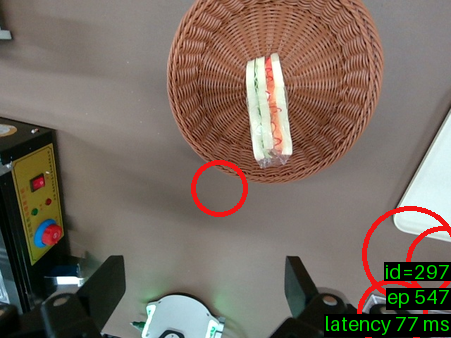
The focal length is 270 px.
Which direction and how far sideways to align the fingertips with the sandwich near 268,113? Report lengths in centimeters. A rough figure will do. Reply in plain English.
Probably 7 centimetres right.
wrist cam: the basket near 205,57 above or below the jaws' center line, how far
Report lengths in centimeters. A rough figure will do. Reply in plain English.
About 18 centimetres up.
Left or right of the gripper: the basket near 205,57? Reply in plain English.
left
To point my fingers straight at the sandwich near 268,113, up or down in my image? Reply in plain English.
Up, in its own frame.
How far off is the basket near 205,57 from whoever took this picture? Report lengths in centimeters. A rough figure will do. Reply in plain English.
About 42 centimetres.
